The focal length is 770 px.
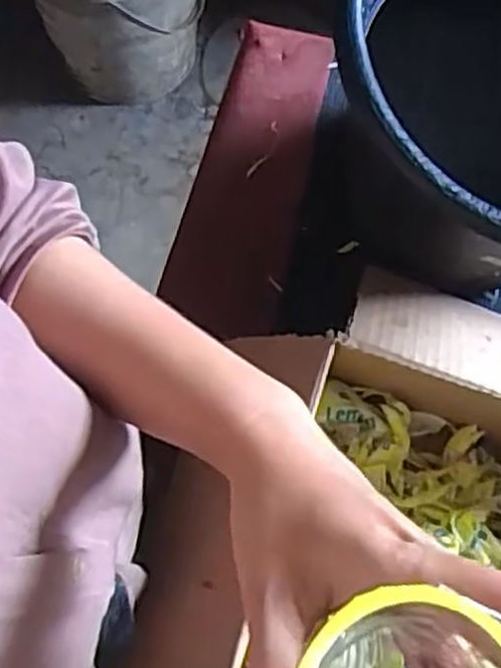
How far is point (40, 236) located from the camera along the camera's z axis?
1.158 ft

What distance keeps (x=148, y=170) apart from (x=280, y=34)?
72.5 centimetres

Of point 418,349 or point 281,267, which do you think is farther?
point 281,267

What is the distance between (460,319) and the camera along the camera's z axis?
1.792 feet

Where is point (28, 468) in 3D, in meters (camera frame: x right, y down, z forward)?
(-0.079, 0.046, 0.281)

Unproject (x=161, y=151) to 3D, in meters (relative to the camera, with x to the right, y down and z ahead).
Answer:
(-0.162, -0.336, 1.384)

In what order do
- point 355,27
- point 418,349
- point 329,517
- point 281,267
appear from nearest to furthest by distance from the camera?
point 329,517, point 355,27, point 418,349, point 281,267

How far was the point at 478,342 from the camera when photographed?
0.530m

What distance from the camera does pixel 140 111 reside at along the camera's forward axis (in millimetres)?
1396

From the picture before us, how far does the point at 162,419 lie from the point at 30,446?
65 millimetres

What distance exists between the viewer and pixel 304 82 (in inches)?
26.66

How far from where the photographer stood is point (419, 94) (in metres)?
0.600

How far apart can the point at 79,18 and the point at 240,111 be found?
63.3 cm

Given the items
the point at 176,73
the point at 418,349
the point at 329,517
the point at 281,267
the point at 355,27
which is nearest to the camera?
the point at 329,517

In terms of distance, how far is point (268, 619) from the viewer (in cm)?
25.5

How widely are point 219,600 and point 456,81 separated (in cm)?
46.8

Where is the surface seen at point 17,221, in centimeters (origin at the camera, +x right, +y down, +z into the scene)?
(-10.6, -5.2, 34.7)

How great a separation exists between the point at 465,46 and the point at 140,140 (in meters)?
0.859

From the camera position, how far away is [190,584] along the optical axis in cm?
48.4

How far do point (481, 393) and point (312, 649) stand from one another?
295mm

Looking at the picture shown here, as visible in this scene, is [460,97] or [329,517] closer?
[329,517]

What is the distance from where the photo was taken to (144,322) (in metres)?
0.342

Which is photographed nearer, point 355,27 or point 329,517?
point 329,517
